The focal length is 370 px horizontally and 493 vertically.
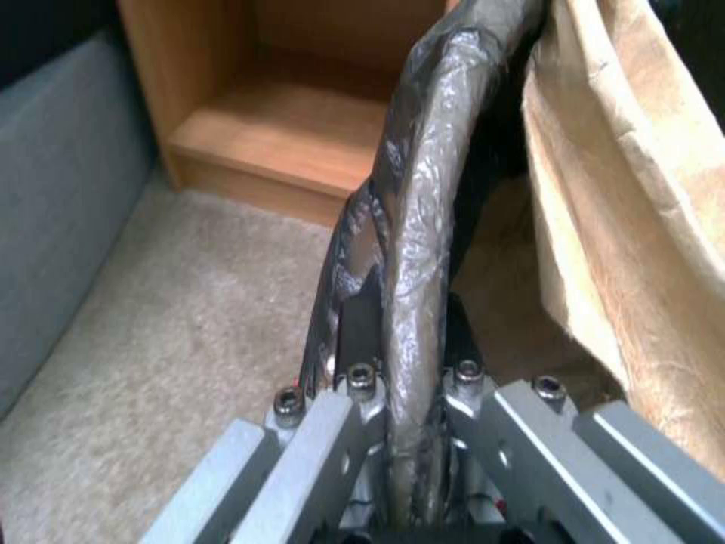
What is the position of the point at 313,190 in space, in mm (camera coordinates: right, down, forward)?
(-66, -85, 511)

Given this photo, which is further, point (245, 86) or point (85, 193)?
point (245, 86)

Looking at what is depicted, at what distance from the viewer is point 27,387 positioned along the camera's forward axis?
1.267 feet

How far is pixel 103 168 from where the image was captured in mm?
445

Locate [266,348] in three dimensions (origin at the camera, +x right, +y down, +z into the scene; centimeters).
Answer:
(-11.4, 6.8, 44.3)

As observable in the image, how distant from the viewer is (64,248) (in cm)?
40.4

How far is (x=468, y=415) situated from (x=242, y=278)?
0.445 metres

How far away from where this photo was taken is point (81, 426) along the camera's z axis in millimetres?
377

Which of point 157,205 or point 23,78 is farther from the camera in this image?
point 157,205

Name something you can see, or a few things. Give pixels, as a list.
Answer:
- brown paper bag [643, 227]

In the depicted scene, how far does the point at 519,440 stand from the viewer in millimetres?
80

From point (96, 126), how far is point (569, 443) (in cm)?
52.2

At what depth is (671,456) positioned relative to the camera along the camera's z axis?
0.073 meters

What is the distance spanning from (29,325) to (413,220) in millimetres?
453

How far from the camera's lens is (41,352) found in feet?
1.289

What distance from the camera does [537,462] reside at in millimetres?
75

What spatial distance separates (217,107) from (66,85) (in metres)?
0.201

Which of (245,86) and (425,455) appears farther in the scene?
(245,86)
